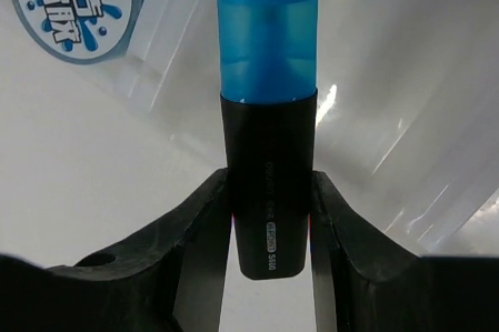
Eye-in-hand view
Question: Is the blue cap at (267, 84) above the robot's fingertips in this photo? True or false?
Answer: True

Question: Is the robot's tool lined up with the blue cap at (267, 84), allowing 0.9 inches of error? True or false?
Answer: False

